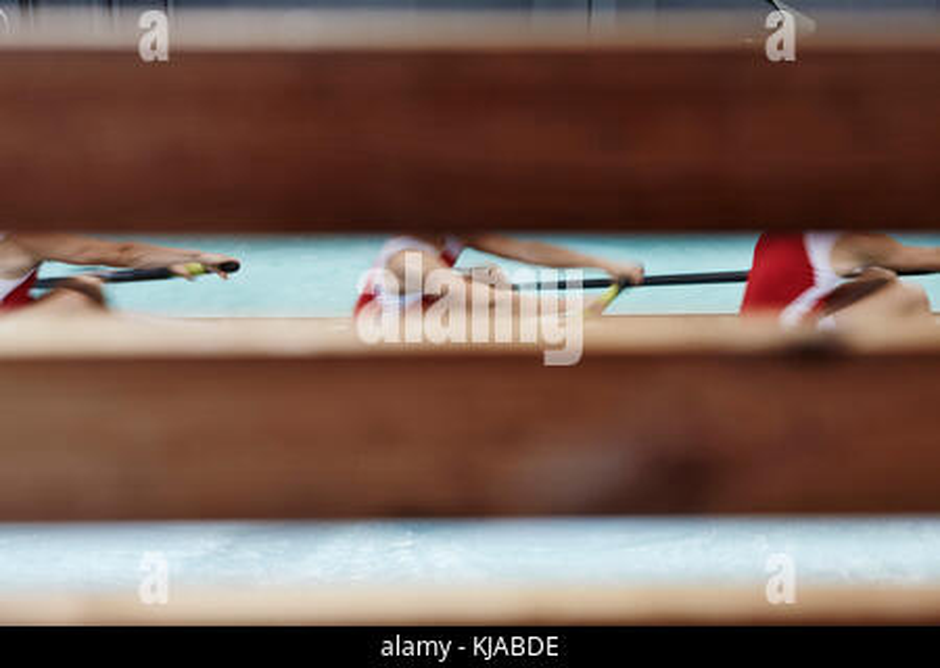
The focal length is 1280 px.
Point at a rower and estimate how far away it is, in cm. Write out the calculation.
Location: (473, 278)
Edge pixels: (366, 278), (642, 266)
Span in pixels = √((642 - 366)² + (278 - 266)²) = 276 px
Actual span ≈ 89.3 cm
Depth = focal length · actual span / span in pixels = 1280 · 89.3 / 276 = 414.1 cm
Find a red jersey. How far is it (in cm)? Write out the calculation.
Location: (790, 276)
Edge pixels: (750, 314), (834, 232)
Span in pixels = √((834 - 750)² + (314 - 232)²) = 117 px
Actual span ≈ 40.2 cm
Depth = focal length · actual span / span in pixels = 1280 · 40.2 / 117 = 439.8 cm
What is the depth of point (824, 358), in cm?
229.8
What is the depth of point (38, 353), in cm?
228.9
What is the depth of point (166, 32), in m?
2.285
